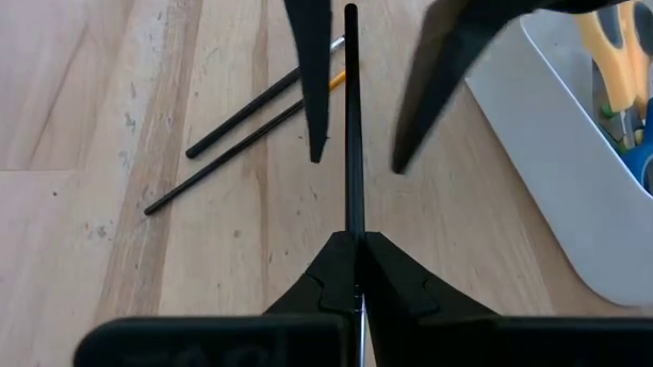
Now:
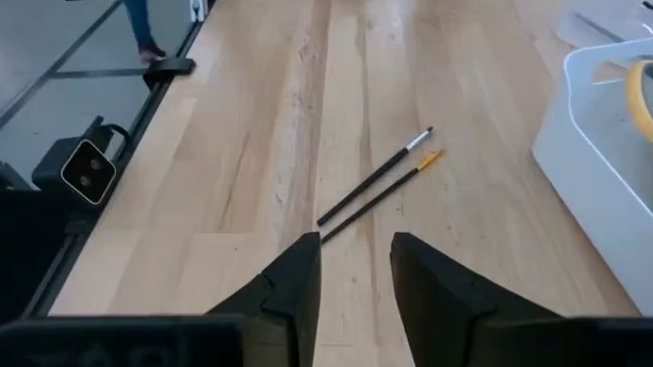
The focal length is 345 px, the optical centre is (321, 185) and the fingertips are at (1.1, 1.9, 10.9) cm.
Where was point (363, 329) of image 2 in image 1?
[246, 303]
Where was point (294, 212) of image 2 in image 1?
[153, 138]
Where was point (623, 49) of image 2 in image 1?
out of view
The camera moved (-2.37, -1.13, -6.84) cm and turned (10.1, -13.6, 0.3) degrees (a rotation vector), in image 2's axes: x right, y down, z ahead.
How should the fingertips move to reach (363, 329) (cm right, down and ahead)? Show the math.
In image 1: (246, 303)
Lens distortion: small
Without the rotation = (246, 303) rotated by (-10.1, 13.6, -0.3) degrees = (327, 373)
Shift in y = 373 - 329 = 44 px
Pixels from centre = 373 - 185 = 188 px
Depth = (focal length * move down - pixels from centre * move ahead) / shift = (345 * (-1.13) - 188 * (-6.84)) / 44 = (-389.85 - (-1285.92)) / 44 = 896.07 / 44 = 20.4 cm
Right of the camera = (x - centre x) * depth / focal length = (363 - 321) * 20.4 / 345 = 2.5 cm
Down from the camera = (y - centre y) * depth / focal length = (329 - 185) * 20.4 / 345 = 8.5 cm
Offset = (right, down, depth) - fingertips = (2.5, 8.5, 20.4) - (1.1, 1.9, 10.9) = (1.4, 6.6, 9.5) cm
Is that point where the fingertips would close? no
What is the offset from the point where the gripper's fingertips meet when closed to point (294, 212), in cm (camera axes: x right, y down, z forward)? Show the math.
In image 1: (153, 138)
Lens distortion: small
Without the rotation = (153, 138) rotated by (-10.1, 13.6, -0.3) degrees = (246, 201)
Shift in x = 246 - 294 = -48 px
Pixels from centre = 246 - 321 = -75 px
Depth = (focal length * move right - pixels from centre * move ahead) / shift = (345 * (-2.37) - (-75) * (-6.84)) / (-48) = (-817.65 - 513) / (-48) = -1330.65 / (-48) = 27.7 cm
Right of the camera = (x - centre x) * depth / focal length = (294 - 321) * 27.7 / 345 = -2.2 cm
Down from the camera = (y - centre y) * depth / focal length = (212 - 185) * 27.7 / 345 = 2.2 cm
Offset = (right, down, depth) - fingertips = (-2.2, 2.2, 27.7) - (1.1, 1.9, 10.9) = (-3.3, 0.3, 16.8) cm
Is that point where the fingertips would close? no
